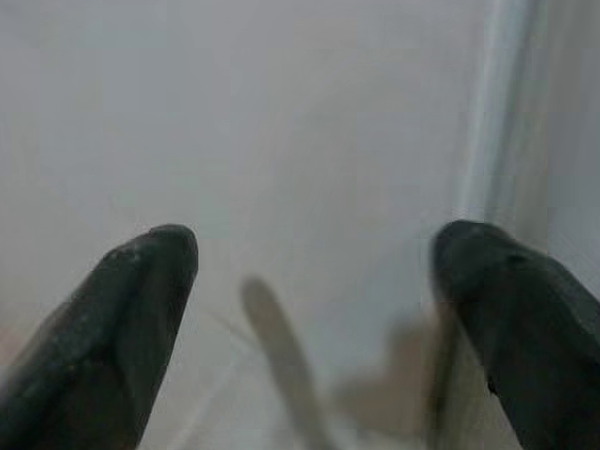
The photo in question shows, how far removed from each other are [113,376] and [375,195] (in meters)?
0.080

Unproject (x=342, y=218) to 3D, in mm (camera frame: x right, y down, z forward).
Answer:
(13, -2, 127)

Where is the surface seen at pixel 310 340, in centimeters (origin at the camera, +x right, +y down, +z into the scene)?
(0.4, 4.8, 17.0)

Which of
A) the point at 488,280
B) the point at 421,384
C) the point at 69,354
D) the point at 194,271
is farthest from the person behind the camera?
the point at 421,384

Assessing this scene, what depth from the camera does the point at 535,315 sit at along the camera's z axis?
6.9cm

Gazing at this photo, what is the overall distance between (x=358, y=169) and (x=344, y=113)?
0.016 metres

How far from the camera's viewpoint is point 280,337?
181mm

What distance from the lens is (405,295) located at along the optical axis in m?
0.125

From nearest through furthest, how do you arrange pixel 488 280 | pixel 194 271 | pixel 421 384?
pixel 488 280
pixel 194 271
pixel 421 384

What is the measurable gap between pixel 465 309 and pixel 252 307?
113mm

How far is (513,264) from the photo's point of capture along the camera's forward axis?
0.075 m

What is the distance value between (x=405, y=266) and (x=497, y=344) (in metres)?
0.043

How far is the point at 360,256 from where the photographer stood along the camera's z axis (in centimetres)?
12.9

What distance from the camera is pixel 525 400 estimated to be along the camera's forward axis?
0.074m

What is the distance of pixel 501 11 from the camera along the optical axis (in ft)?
0.269

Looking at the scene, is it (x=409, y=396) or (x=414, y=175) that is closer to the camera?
(x=414, y=175)

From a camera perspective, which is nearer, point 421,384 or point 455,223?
point 455,223

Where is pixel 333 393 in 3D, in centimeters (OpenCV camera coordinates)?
(1.5, 7.4, 17.9)

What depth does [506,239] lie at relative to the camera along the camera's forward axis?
9.5 cm

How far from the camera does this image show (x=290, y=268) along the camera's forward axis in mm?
155

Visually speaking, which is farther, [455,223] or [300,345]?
[300,345]

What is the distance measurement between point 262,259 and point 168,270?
0.272 ft
